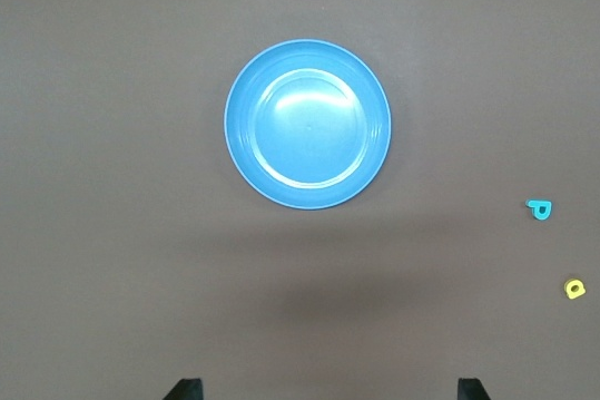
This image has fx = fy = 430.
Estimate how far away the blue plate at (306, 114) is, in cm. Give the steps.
True size ≈ 19.9 cm
Opposite edges: (307, 39), (307, 208)
Apparent size = 208 − 39 = 169 px
Depth = focal length × true size ÷ apparent size = 430 × 19.9 ÷ 169 = 50.6 cm
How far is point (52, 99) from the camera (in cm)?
51.5
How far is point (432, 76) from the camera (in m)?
0.530
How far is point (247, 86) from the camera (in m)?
0.512
